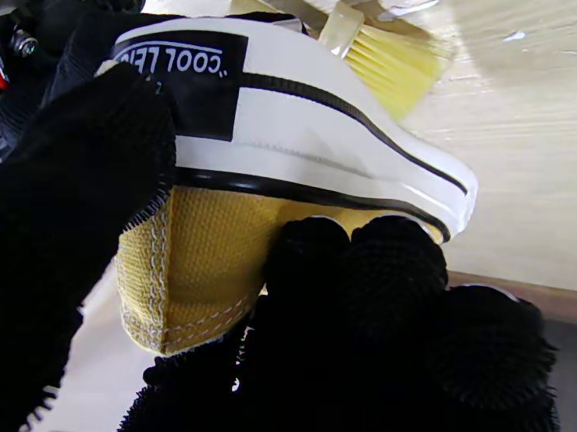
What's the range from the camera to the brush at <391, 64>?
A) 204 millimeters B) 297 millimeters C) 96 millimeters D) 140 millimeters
B
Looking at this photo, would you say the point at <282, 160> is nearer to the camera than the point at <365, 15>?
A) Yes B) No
A
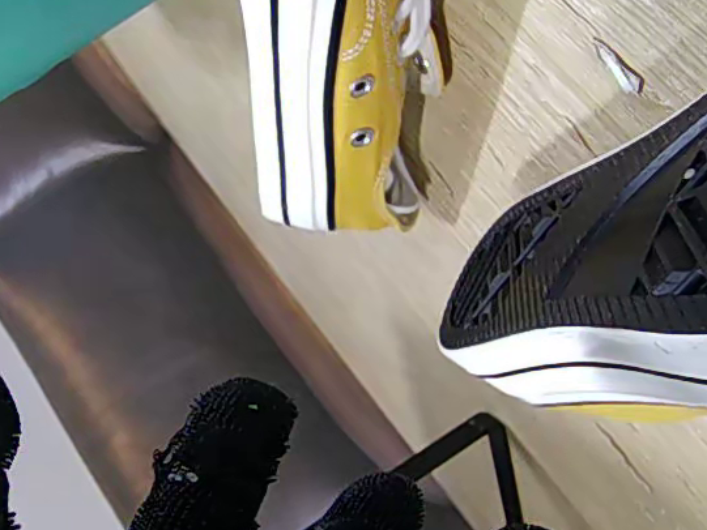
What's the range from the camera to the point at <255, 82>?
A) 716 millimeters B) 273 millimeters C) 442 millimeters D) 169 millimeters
B
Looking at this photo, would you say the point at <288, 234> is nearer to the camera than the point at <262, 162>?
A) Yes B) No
B
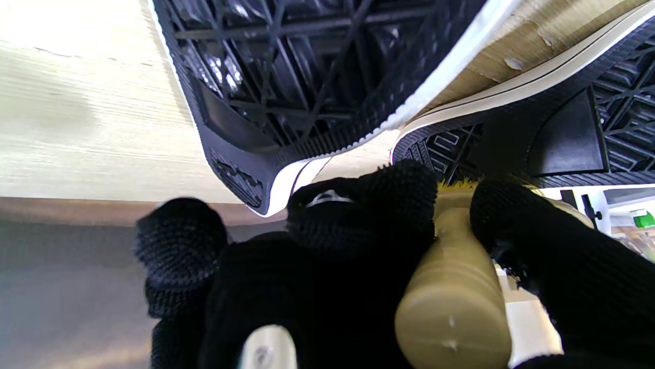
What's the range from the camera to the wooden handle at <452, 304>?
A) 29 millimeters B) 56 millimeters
B
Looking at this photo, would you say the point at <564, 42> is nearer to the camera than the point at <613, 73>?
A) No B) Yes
A
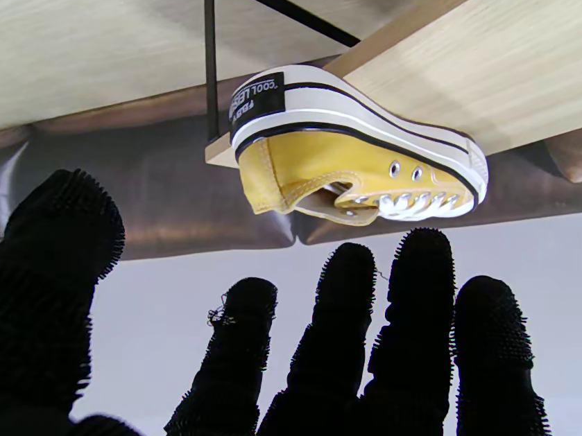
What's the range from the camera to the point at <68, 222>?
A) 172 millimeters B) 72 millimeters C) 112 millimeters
B
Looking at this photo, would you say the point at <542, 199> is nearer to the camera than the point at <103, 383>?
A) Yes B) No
A
